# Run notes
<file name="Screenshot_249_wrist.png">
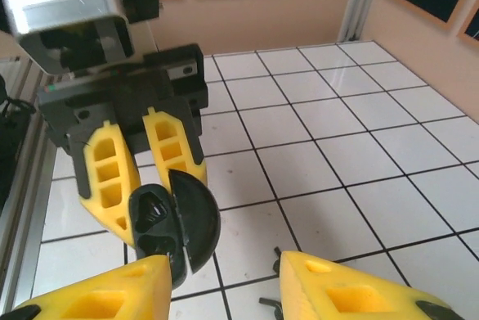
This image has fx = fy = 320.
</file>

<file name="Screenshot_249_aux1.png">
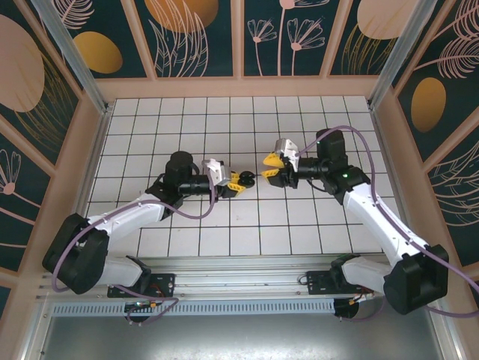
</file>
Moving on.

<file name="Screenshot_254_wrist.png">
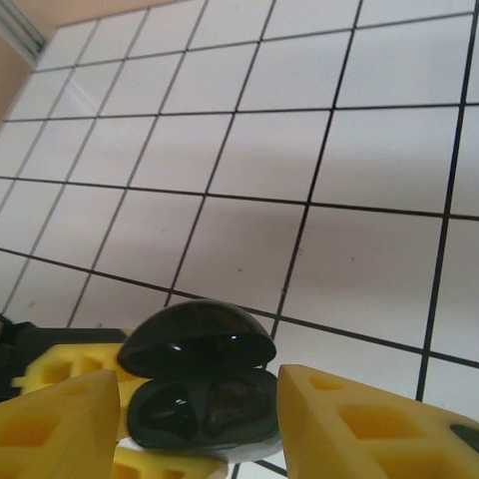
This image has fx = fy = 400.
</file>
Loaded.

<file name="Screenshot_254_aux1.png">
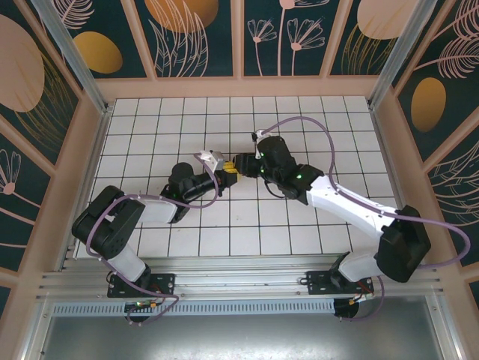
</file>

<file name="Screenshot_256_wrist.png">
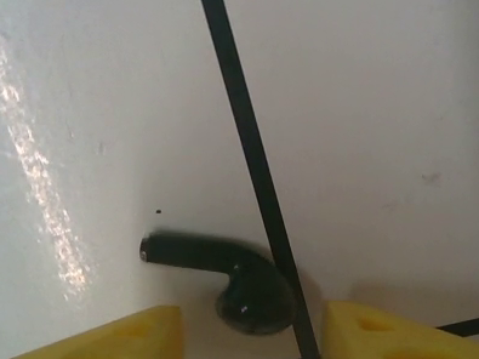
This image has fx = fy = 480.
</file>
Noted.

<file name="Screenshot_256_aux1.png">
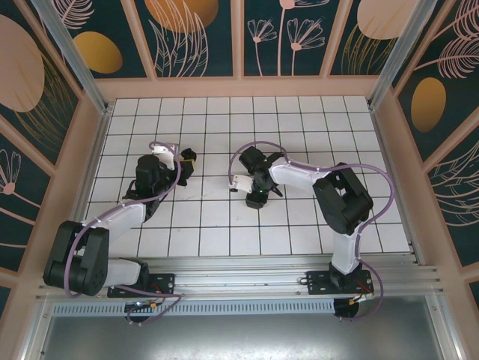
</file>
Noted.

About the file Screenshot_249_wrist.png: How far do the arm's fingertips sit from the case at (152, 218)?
~6.3 centimetres
